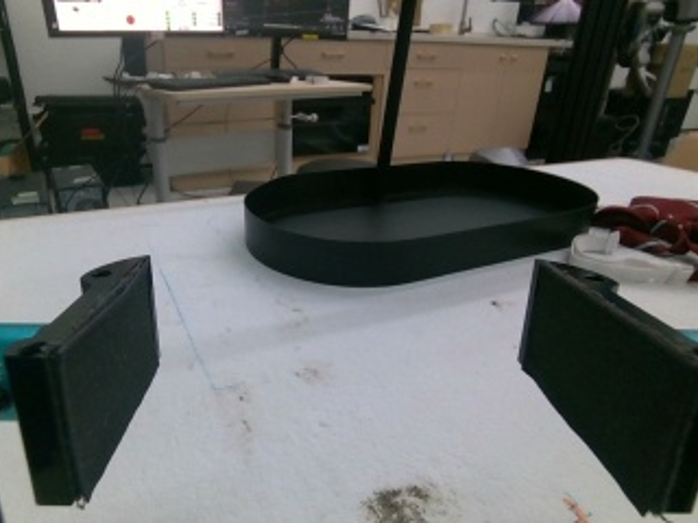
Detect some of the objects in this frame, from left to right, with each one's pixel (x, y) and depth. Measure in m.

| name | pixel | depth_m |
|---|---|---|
| small wooden desk | [171, 157] | 1.891 |
| wooden drawer cabinet | [177, 53] | 2.388 |
| black keyboard | [210, 81] | 1.544 |
| black keyboard | [273, 75] | 1.759 |
| wooden drawer cabinet | [328, 57] | 2.660 |
| black oval tray | [398, 225] | 0.393 |
| wooden drawer cabinet | [417, 136] | 2.841 |
| wooden drawer cabinet | [419, 55] | 2.643 |
| wooden drawer cabinet | [424, 90] | 2.738 |

